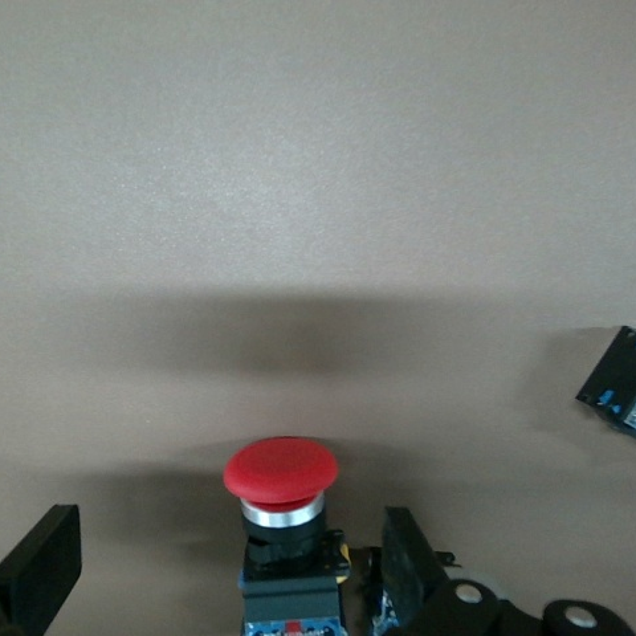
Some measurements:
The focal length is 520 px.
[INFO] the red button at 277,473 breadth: 3.7 centimetres
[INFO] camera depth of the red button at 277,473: 16.9 centimetres
